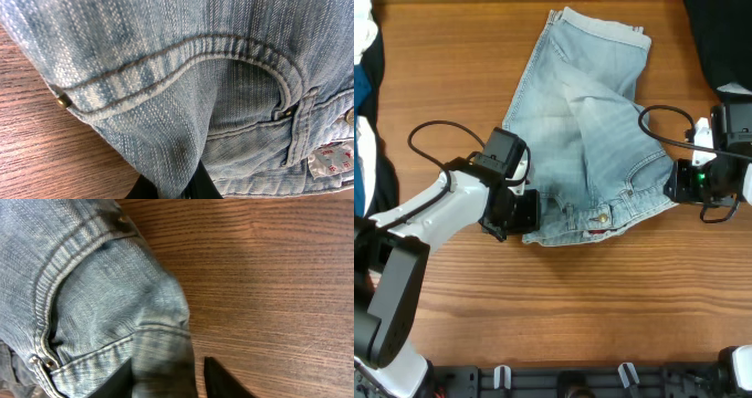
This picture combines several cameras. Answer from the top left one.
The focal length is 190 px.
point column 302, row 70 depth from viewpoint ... 7.8 cm
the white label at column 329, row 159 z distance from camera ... 12.8 cm
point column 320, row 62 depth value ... 8.0 cm
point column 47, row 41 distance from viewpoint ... 4.9 cm
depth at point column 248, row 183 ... 12.4 cm
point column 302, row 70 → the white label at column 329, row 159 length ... 9.1 cm
